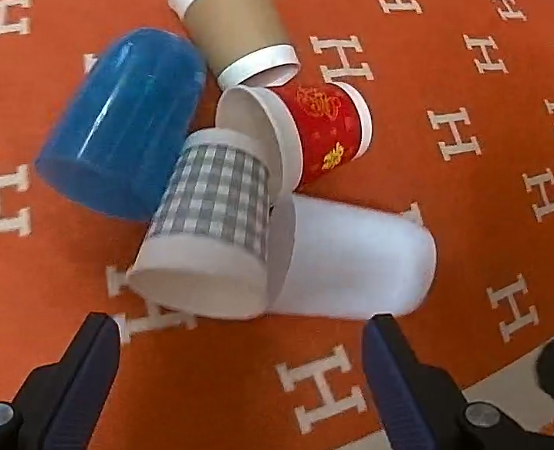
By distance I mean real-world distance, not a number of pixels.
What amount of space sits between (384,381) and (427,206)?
10.39 inches

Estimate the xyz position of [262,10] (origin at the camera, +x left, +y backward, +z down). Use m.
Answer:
(0.008, -0.283, -0.137)

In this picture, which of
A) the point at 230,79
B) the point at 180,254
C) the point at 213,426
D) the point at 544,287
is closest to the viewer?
the point at 180,254

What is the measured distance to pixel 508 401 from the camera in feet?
1.069

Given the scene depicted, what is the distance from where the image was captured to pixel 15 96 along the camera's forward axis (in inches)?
10.94

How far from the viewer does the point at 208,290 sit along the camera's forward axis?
239mm

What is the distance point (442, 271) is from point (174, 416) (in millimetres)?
213

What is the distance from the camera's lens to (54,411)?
0.266 ft

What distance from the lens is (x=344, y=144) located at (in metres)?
0.286

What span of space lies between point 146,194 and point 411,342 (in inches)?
7.98

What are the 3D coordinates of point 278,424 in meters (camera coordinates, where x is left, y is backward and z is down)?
(-0.003, -0.272, 0.122)

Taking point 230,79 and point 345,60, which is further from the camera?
point 345,60

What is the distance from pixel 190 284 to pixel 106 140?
8.4cm

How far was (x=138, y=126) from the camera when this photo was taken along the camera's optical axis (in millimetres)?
239

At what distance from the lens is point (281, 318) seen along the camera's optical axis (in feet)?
0.959

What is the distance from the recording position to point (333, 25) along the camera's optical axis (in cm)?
38.0

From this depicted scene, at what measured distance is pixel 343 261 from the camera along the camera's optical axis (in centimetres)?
25.4

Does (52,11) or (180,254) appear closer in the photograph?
(180,254)

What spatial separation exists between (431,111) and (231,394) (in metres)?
0.277

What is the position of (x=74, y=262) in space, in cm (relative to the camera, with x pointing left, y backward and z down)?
(11.9, -26.3, 2.3)

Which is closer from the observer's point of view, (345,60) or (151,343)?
(151,343)

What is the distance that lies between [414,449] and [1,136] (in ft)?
0.963

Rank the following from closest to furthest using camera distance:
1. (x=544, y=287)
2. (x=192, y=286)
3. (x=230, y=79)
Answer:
1. (x=192, y=286)
2. (x=230, y=79)
3. (x=544, y=287)
